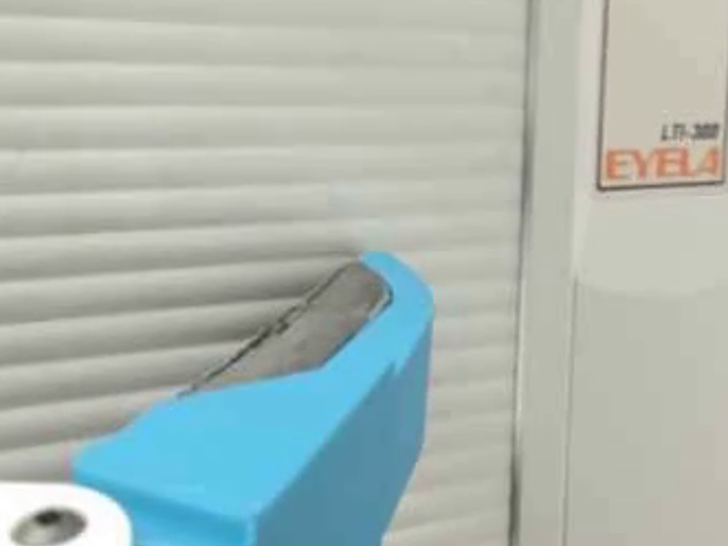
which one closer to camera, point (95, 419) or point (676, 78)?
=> point (95, 419)
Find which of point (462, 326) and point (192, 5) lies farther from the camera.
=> point (462, 326)
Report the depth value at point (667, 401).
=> 294 mm
